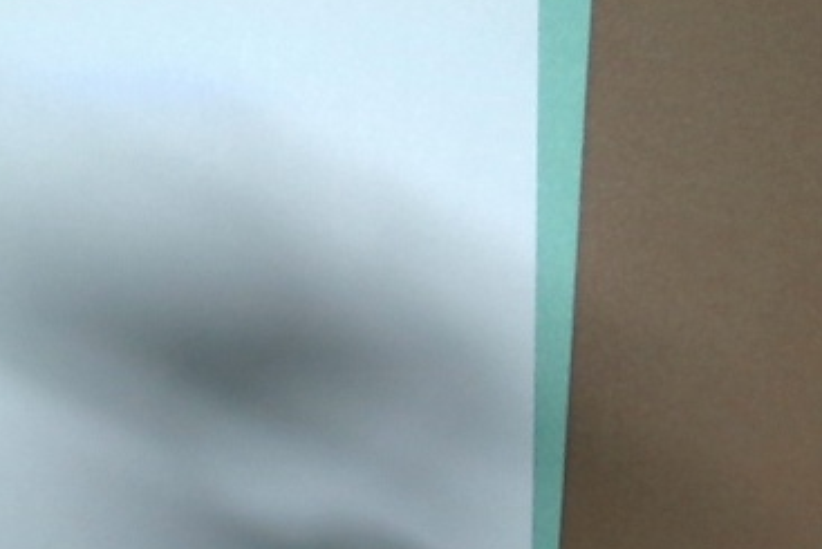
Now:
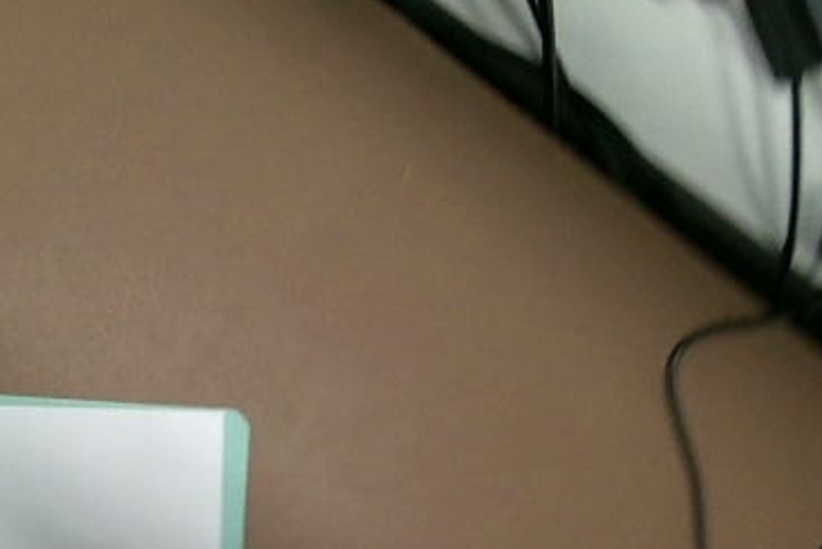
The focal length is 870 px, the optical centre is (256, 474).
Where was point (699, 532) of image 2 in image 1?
out of view
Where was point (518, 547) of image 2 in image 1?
out of view
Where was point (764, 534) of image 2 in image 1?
out of view
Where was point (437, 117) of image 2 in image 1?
out of view
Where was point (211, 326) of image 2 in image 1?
out of view
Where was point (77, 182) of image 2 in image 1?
out of view
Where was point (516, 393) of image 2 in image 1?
out of view
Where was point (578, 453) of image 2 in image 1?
out of view
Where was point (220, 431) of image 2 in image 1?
out of view
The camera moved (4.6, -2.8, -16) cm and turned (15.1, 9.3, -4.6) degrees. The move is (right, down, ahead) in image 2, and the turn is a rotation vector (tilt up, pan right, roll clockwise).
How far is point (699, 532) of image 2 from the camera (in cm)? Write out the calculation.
Same point in image 1: out of view, so can't triangulate
Depth ≈ 39.0 cm
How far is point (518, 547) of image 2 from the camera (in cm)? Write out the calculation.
Same point in image 1: out of view, so can't triangulate
Depth ≈ 38.0 cm
